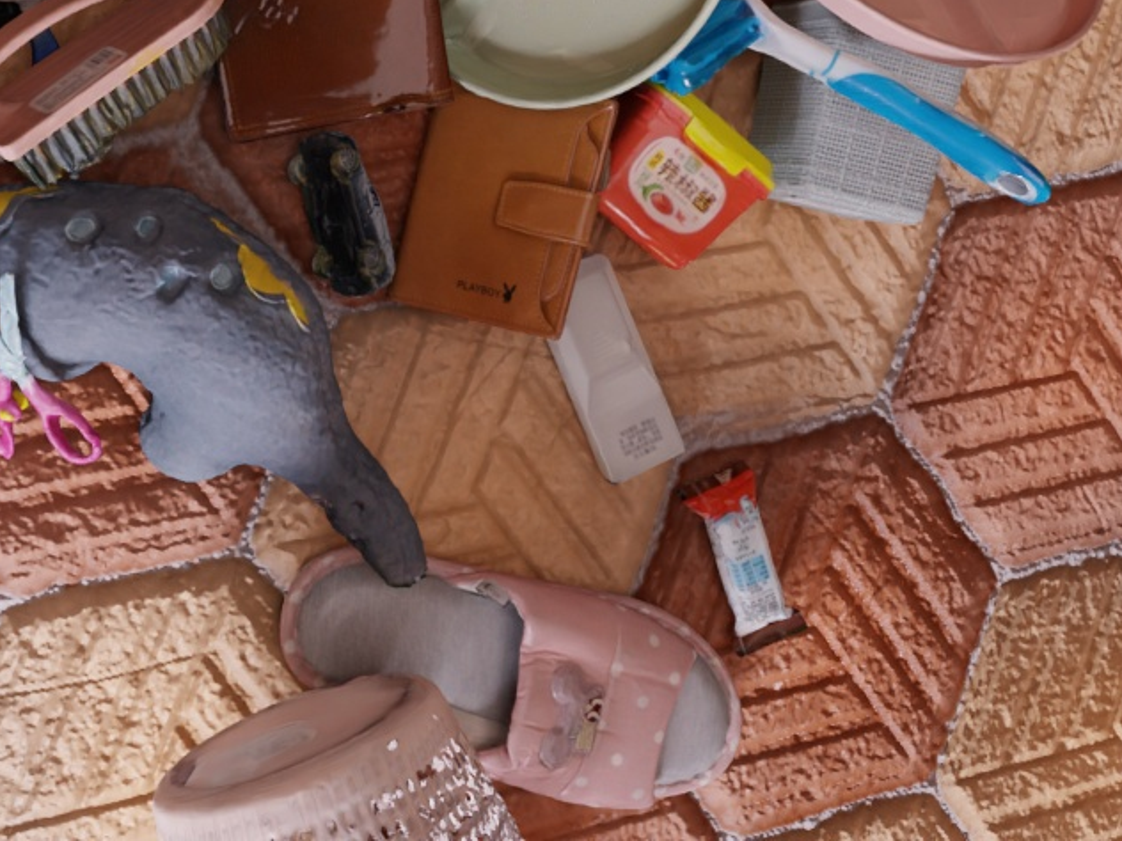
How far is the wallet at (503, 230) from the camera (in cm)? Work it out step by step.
Edges: (601, 102), (546, 338)
Real span ≈ 12.9 cm
Apparent span = √((601 - 546)² + (338 - 102)²) = 242 px
Focal length ≈ 1630 px
Distance = focal length · real span / apparent span = 1630 · 12.9 / 242 = 86.9 cm
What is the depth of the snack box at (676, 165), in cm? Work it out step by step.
Edges: (622, 99), (748, 210)
Real span ≈ 9.2 cm
Apparent span = √((748 - 622)² + (210 - 99)²) = 168 px
Distance = focal length · real span / apparent span = 1630 · 9.2 / 168 = 89.3 cm
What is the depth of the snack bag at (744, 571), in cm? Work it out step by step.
Edges: (719, 474), (779, 640)
Real span ≈ 10.1 cm
Apparent span = √((779 - 719)² + (640 - 474)²) = 177 px
Distance = focal length · real span / apparent span = 1630 · 10.1 / 177 = 93.0 cm
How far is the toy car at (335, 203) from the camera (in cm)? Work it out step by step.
Edges: (320, 131), (363, 297)
Real span ≈ 9.1 cm
Apparent span = √((363 - 320)² + (297 - 131)²) = 171 px
Distance = focal length · real span / apparent span = 1630 · 9.1 / 171 = 86.7 cm
